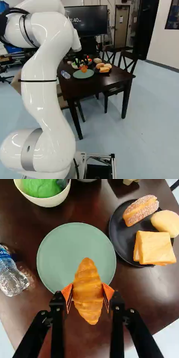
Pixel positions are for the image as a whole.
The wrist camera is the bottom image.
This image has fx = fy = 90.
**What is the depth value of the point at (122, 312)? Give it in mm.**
120 mm.

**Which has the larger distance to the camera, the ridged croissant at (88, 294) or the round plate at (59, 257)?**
The round plate.

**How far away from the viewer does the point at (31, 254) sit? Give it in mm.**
295 mm.

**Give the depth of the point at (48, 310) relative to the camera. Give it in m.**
0.280 m.

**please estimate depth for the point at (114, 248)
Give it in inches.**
12.2 in.

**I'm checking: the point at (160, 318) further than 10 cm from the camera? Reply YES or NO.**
YES.

